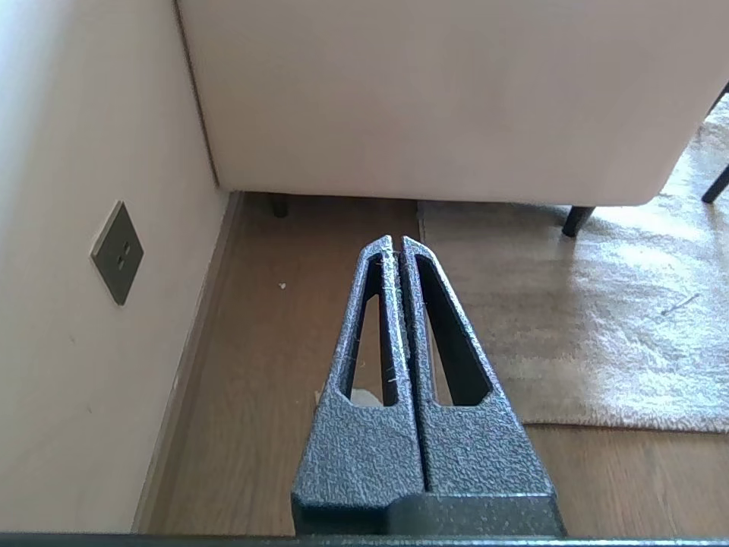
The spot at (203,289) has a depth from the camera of 34.6 in.
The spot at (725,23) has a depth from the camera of 28.4 in.
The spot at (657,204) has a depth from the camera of 47.6 in.
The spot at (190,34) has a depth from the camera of 28.4 in.
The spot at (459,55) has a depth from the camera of 29.5 in.
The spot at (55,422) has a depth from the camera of 17.5 in.
